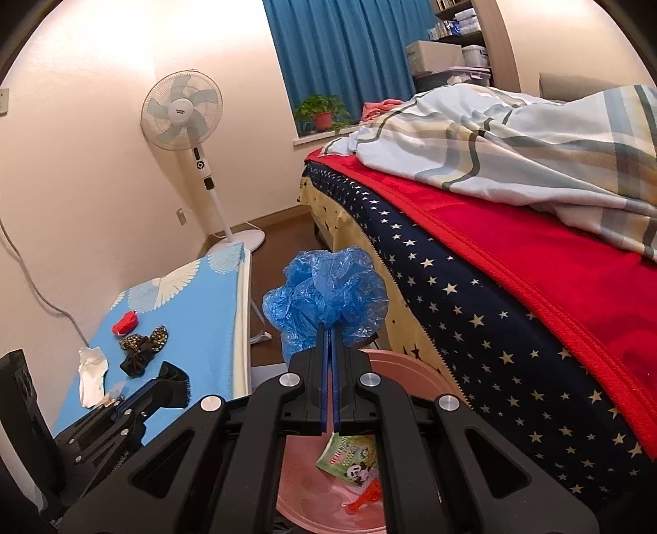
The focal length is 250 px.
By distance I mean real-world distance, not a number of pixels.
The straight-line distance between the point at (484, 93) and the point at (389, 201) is 46.1 centimetres.
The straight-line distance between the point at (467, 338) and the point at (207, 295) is 46.4 centimetres.
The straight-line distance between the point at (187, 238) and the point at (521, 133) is 148.8 centimetres.
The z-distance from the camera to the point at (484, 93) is 41.9 centimetres.
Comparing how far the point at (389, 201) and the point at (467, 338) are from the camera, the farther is the point at (389, 201).
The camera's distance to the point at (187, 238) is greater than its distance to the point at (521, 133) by 104.6 centimetres.
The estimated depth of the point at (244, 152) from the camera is 137.4 centimetres.
